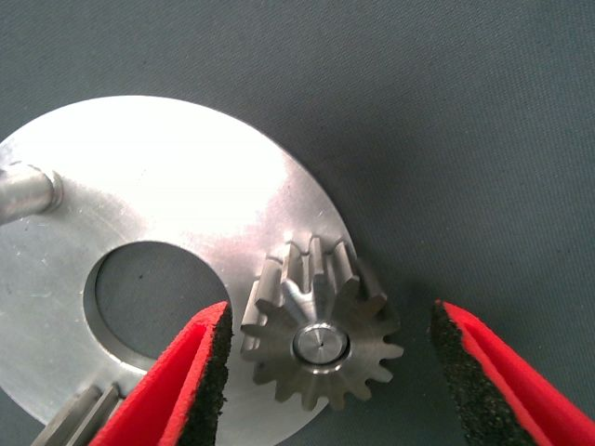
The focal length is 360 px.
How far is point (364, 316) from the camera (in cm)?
9.0
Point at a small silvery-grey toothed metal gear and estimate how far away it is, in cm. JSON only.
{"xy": [317, 322], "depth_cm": 9.1}
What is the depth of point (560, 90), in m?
0.105
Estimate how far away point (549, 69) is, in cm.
10.3
